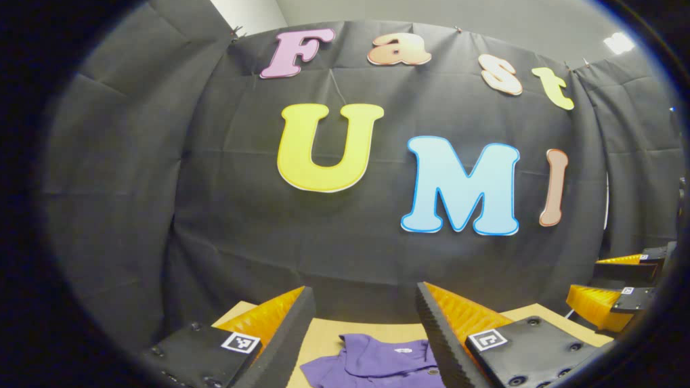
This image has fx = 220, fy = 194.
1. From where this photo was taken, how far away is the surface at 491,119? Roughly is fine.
Around 59 centimetres.
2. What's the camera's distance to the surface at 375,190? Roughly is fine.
Estimated at 64 centimetres.
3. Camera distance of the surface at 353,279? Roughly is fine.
Approximately 62 centimetres.
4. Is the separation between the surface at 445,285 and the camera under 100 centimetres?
Yes.
